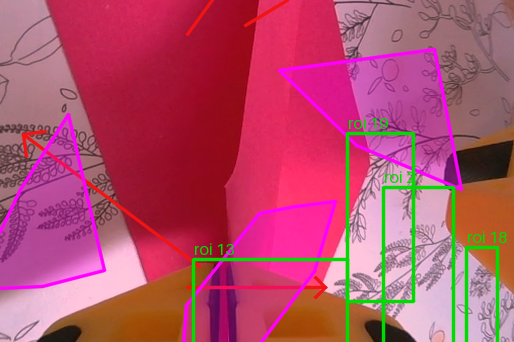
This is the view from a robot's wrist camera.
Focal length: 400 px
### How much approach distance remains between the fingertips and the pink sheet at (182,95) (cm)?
4.2

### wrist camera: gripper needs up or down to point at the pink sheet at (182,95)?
up

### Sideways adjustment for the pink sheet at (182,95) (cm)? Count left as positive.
1.2

